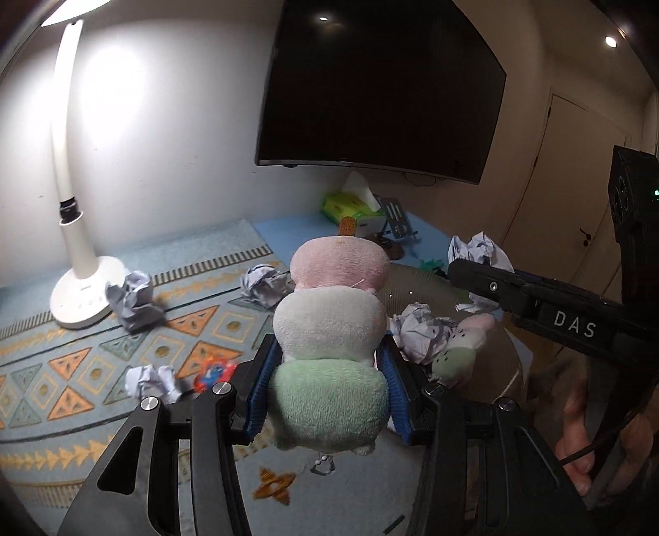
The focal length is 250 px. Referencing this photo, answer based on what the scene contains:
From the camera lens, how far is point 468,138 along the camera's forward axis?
0.643 m

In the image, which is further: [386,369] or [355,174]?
[355,174]

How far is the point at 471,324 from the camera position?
10.12 inches

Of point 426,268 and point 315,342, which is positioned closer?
point 315,342

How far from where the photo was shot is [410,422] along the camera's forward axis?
0.067m

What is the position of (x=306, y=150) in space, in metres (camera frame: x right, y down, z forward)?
(-0.033, -0.203, 0.377)

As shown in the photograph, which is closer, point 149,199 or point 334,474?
point 334,474

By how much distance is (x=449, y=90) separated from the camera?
47.0 centimetres

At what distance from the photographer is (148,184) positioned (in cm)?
33.3

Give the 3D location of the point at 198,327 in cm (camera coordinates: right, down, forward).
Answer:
(-16.1, 6.5, 28.5)

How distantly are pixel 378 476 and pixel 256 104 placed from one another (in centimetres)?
56.1

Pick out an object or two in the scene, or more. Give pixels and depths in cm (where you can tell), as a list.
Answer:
- white lamp (82,297)
- green tissue box (350,203): 56.2 cm
- round tan bin (416,284): 35.6 cm
- plush dango toy (329,325): 10.3 cm
- small red toy (212,371): 22.4 cm

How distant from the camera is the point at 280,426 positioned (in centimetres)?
8.3

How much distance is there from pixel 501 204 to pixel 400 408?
77.70 inches

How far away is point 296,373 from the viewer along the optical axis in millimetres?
92

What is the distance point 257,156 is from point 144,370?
316 millimetres

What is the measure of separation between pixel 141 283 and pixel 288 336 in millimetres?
257

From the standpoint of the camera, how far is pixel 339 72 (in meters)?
0.314
